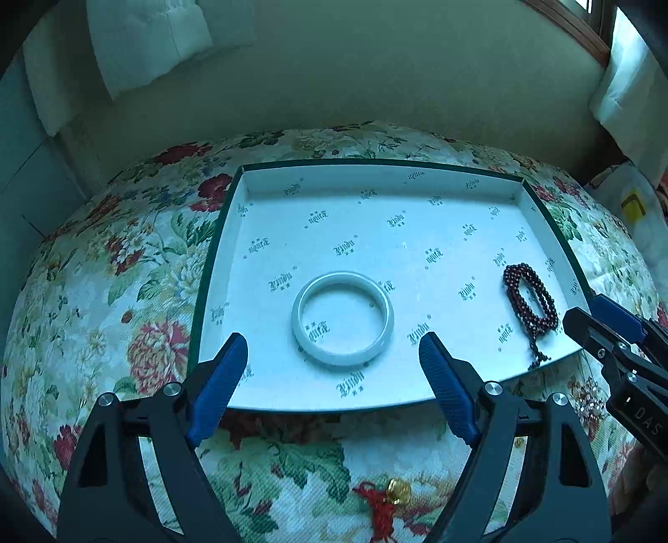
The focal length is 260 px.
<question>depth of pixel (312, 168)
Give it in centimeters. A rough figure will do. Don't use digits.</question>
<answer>Twenty-three centimetres.</answer>
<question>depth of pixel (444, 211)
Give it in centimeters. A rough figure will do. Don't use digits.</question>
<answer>Twenty-four centimetres.</answer>
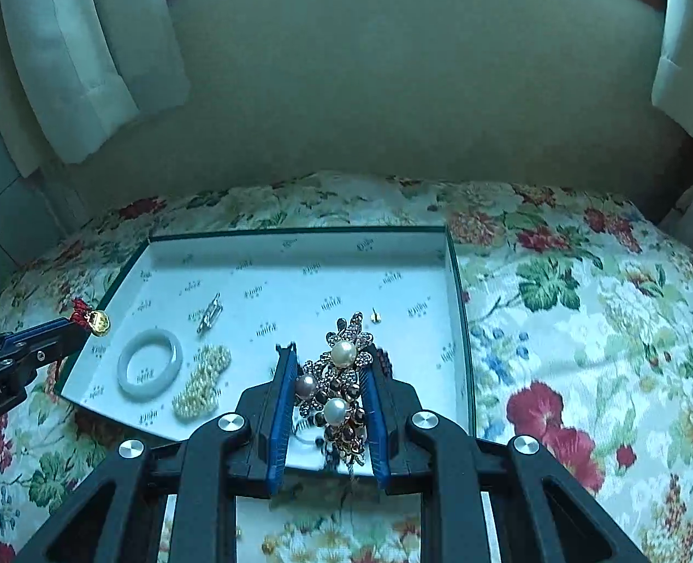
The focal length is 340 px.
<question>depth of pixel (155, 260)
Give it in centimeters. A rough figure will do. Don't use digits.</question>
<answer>Thirty-five centimetres.</answer>
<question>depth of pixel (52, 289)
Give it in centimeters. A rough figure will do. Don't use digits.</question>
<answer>Thirty-five centimetres.</answer>
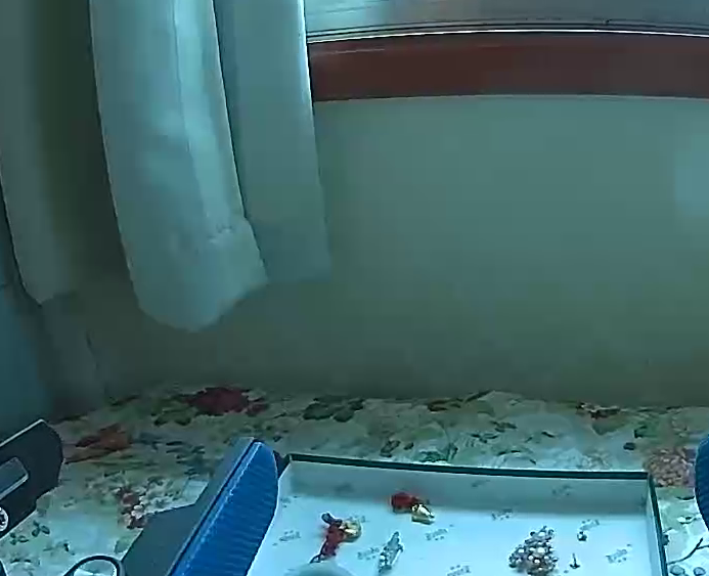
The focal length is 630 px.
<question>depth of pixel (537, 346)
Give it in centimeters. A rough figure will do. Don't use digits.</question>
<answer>Seventy-two centimetres.</answer>
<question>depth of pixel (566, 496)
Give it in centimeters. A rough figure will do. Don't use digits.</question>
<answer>Forty-nine centimetres.</answer>
